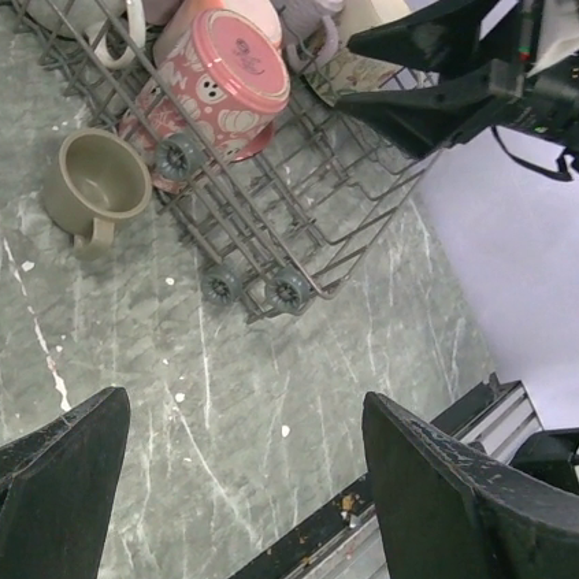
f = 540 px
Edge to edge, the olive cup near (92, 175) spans 7.7cm.
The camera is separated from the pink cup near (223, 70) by 35.1cm.
